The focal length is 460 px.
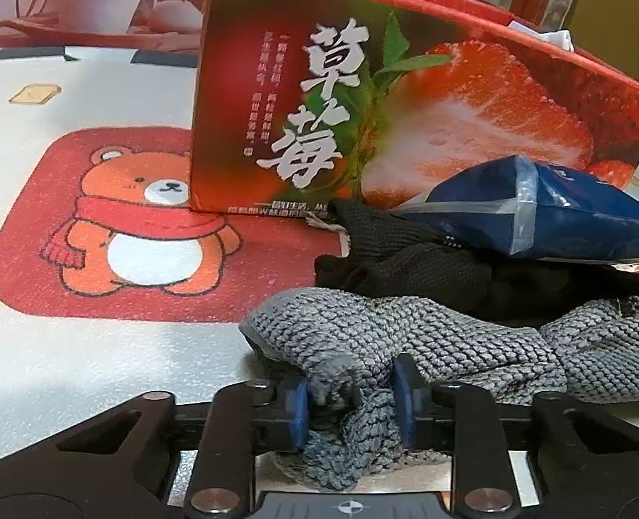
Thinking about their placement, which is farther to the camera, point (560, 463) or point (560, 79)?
point (560, 79)

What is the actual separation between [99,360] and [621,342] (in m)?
0.209

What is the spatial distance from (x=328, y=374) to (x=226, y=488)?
2.42 inches

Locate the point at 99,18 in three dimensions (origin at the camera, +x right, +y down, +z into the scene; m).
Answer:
(-0.305, -0.323, 0.515)

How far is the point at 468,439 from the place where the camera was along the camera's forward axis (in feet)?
0.248

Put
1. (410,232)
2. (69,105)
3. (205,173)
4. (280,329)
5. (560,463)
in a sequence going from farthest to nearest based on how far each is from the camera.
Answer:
(69,105) → (205,173) → (410,232) → (280,329) → (560,463)

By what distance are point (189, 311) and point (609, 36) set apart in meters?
0.758

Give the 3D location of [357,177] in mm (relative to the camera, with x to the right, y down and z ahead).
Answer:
(19, -42, 235)

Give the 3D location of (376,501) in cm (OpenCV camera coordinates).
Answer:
(0.8, 3.6, 6.1)

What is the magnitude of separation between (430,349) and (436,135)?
0.127 meters

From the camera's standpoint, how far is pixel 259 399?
9.7cm

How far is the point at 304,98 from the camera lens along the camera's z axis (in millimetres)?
201

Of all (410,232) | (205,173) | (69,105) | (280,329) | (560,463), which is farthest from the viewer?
(69,105)

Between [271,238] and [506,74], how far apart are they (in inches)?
5.74

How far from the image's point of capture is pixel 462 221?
17.7 cm

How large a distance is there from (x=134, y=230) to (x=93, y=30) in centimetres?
48.6

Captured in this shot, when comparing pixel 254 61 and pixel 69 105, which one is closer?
pixel 254 61

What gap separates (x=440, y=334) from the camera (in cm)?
14.6

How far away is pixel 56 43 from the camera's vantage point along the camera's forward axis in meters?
0.521

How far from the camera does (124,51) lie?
0.432m

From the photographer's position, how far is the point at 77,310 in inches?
6.64

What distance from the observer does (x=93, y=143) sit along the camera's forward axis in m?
0.267

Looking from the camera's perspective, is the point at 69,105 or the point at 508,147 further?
the point at 69,105
